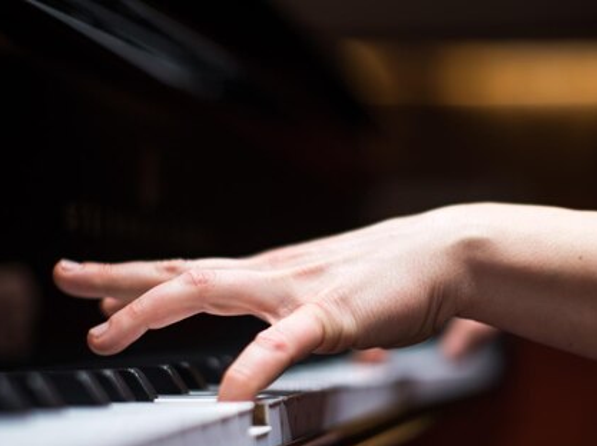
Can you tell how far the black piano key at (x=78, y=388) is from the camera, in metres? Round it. Approximately 0.61 m.
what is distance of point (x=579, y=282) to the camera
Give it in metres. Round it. Depth: 0.71 m.
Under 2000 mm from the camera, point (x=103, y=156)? yes
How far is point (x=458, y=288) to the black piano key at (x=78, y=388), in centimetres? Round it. That's roughly 20 cm.
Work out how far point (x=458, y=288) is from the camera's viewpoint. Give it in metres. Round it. 0.71 m, roughly.
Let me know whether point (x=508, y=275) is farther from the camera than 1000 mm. no
